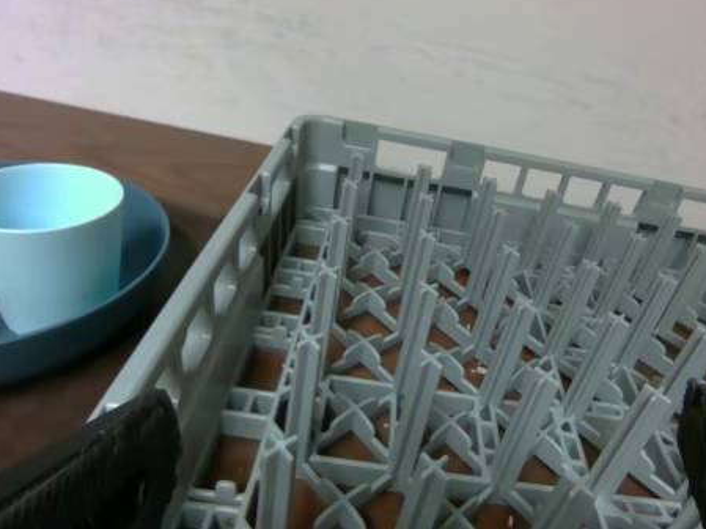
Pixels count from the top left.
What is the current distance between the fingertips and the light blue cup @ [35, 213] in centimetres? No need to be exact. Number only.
30
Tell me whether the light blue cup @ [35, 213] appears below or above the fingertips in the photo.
above
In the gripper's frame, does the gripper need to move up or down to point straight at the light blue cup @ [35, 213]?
down
